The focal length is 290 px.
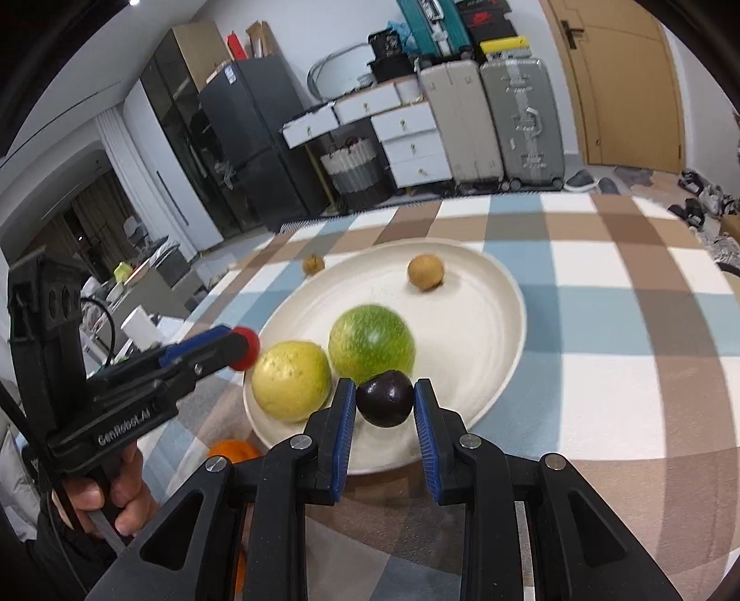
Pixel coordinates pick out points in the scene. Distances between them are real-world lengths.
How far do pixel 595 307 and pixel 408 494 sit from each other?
0.546 feet

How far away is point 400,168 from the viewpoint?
1.494 metres

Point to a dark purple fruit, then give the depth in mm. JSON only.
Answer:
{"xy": [385, 399], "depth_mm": 113}

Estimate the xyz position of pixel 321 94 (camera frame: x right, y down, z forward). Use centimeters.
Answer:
(-46.1, -165.7, 155.2)

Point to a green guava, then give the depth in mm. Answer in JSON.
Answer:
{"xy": [371, 345], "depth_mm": 141}

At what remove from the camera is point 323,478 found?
0.219 feet

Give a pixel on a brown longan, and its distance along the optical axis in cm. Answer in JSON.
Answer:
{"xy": [424, 273], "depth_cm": 20.8}

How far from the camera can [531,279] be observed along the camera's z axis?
0.648ft

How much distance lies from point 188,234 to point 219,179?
110.6 centimetres

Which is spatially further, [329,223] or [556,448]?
[329,223]

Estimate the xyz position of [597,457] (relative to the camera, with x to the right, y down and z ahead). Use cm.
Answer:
(10.3, 6.6, 9.6)

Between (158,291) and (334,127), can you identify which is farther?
(334,127)

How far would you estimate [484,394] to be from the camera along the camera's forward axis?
0.136 meters

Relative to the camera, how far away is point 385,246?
9.79 inches

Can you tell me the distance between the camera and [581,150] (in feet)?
4.232

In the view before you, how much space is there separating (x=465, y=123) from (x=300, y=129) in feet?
3.217

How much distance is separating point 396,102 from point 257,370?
1.575 m

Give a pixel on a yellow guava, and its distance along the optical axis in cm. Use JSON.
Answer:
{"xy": [291, 382], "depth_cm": 14.7}

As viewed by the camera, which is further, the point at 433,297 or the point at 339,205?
the point at 339,205

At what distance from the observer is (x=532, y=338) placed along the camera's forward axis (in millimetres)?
161

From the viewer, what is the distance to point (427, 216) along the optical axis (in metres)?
0.336
